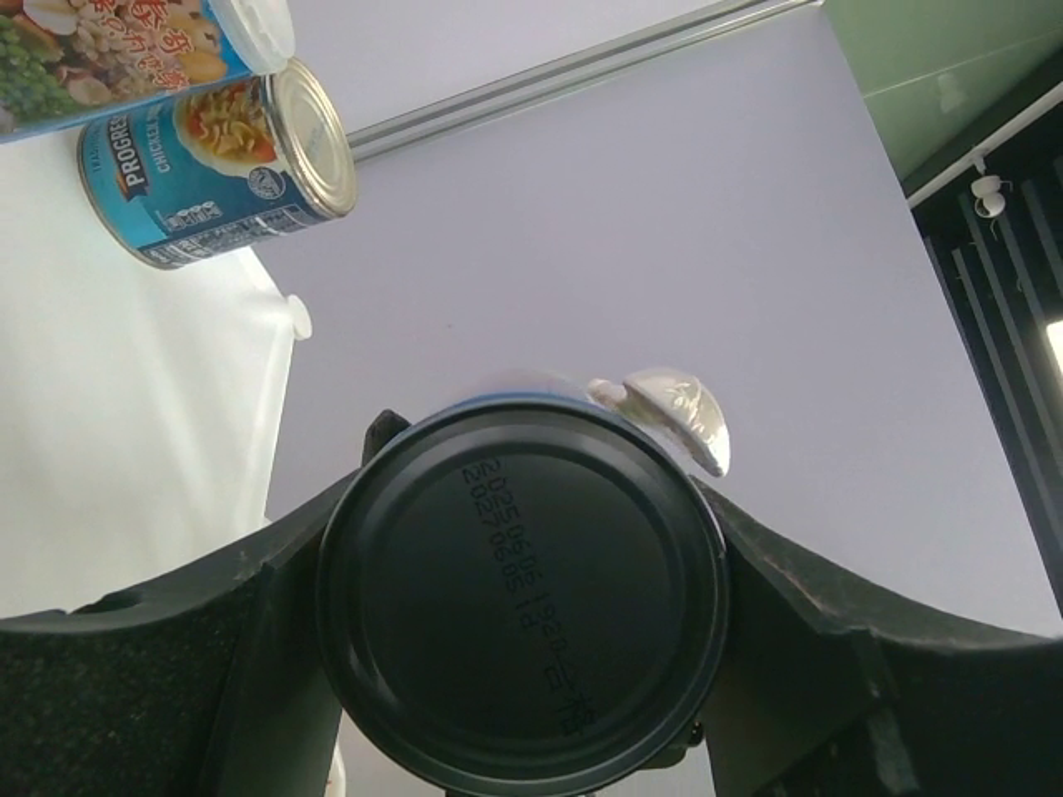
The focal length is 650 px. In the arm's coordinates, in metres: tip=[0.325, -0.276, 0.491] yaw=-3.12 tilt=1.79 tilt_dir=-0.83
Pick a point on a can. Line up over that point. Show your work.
Can: pixel (524, 600)
Going straight down, the gripper lands: left of the image
Offset right in the image: about 0.006 m
Offset up in the image: about -0.050 m
Image right, in the arm's axes = (cos(yaw), sin(yaw)) = (cos(-3.12), sin(-3.12)) = (-1.000, -0.022)
Image up, in the arm's axes = (-sin(yaw), cos(yaw)) = (0.022, -1.000)
Move = offset right * image right + offset up * image up = 0.006 * (-1.000, -0.022) + (-0.050) * (0.022, -1.000) = (-0.007, 0.050) m
New position = tip + move = (0.325, -0.276) + (-0.007, 0.050) = (0.318, -0.226) m
Length of the move = sqrt((-0.007)^2 + 0.050^2) = 0.050 m
Lined up before moving (within 0.02 m)? 0.050 >= 0.02, so no
